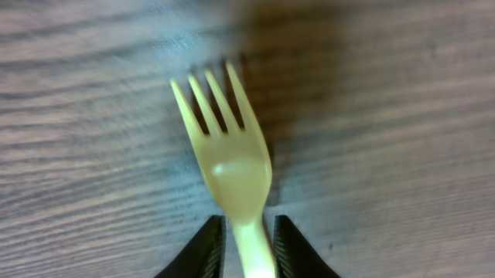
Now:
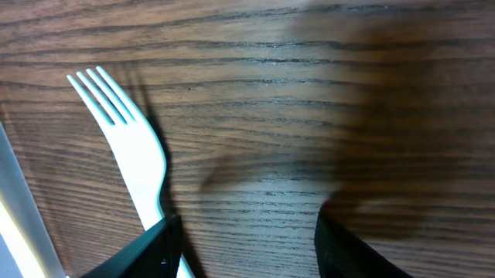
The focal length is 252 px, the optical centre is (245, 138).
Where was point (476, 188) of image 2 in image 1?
[171, 184]
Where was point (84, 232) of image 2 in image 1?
out of view
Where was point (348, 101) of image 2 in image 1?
[46, 139]
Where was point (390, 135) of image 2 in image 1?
[94, 159]
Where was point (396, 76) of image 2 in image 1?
[69, 115]
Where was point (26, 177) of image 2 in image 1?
out of view
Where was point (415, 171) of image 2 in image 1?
[127, 181]
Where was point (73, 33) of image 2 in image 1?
out of view
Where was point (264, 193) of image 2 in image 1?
[29, 224]
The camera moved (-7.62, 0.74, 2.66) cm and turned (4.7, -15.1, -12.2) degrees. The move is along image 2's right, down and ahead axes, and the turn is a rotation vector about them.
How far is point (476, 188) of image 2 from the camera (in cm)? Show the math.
Match in image 1: (171, 184)
Lens distortion: small
Corrected for the turn = (171, 184) rotated by (-4.7, 15.1, 12.2) degrees = (229, 194)
Shift in x = 229 - 476 = -247 px
Pixels from centre = 229 - 245 = -16 px
Depth = (focal length * move right - pixels from centre * move ahead) / shift = (252 * (-7.62) - (-16) * 2.66) / (-247) = (-1920.24 - (-42.56)) / (-247) = -1877.68 / (-247) = 7.6 cm
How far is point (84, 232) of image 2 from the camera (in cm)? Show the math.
Match in image 1: out of view, so can't triangulate
Estimated depth ≈ 14.6 cm
